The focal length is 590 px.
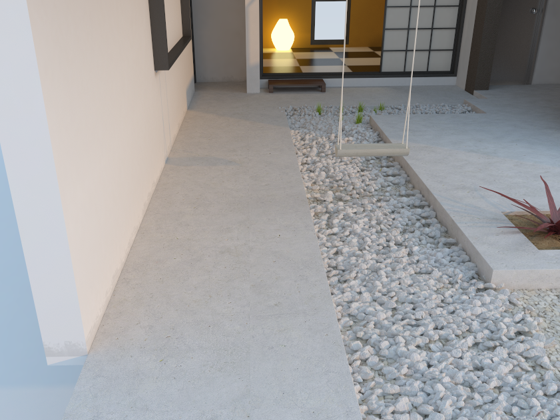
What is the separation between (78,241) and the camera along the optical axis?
7.64 ft

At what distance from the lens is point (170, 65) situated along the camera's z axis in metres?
4.46

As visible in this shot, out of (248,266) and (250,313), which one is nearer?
(250,313)

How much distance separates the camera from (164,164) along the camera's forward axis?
15.6 ft

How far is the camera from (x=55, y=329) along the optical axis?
7.68ft

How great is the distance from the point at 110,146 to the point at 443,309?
1.81 m

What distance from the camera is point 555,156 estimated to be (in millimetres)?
4779

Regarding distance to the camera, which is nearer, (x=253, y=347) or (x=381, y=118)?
(x=253, y=347)

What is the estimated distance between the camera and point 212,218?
12.3ft

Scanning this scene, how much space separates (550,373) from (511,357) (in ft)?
0.55

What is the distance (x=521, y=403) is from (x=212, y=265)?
1.65m

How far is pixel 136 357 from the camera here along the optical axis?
93.5 inches

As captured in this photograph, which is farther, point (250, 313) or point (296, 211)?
point (296, 211)

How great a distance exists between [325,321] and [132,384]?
90 cm

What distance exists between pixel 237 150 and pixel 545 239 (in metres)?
2.65

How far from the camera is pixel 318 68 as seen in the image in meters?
8.31

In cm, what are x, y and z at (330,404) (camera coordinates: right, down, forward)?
(19, 72, 212)

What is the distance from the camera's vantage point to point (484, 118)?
19.5 feet

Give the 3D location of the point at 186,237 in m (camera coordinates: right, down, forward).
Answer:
(-0.56, 0.16, 3.48)

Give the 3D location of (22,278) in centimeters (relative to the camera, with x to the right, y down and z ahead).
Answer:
(-197, 52, 442)

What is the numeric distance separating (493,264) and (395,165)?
6.37 feet

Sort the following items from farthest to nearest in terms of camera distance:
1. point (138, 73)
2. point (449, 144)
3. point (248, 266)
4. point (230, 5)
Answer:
point (230, 5)
point (449, 144)
point (138, 73)
point (248, 266)

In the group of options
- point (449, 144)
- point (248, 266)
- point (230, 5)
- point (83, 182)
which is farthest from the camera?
point (230, 5)
